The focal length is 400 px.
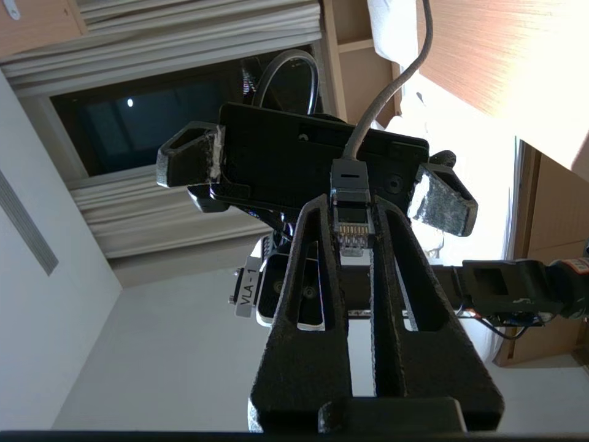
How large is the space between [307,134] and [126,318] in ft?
11.363

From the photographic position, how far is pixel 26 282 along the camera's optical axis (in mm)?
2645

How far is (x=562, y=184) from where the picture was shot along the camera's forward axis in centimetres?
138.8

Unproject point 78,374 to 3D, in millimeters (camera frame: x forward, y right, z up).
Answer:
(2874, -1527, -1087)

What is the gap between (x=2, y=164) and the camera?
2.686 m

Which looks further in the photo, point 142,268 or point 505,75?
point 142,268

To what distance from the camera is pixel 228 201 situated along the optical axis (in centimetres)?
22.6

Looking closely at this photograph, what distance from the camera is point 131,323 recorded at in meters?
3.212

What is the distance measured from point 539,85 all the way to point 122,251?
370.3cm

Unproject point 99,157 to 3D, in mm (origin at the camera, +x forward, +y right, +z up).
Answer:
(3388, -1618, 528)

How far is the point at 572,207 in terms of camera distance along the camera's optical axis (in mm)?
1445

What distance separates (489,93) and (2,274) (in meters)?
2.817

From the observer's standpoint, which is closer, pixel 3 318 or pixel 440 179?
pixel 440 179

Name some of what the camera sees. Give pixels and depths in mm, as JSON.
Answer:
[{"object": "plug", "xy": [351, 211], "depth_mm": 129}]

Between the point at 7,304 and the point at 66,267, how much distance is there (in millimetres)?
587

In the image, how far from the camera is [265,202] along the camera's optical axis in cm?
22.5

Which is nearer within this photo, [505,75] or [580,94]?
[580,94]

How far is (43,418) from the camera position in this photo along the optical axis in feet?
8.263
